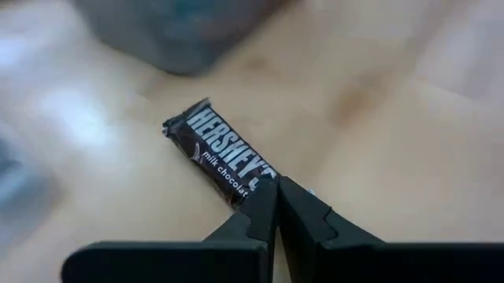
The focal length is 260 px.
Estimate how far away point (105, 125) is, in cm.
14.0
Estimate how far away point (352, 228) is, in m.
0.064
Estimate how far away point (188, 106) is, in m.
0.145
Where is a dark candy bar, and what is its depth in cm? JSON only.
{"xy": [233, 165], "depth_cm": 11.2}
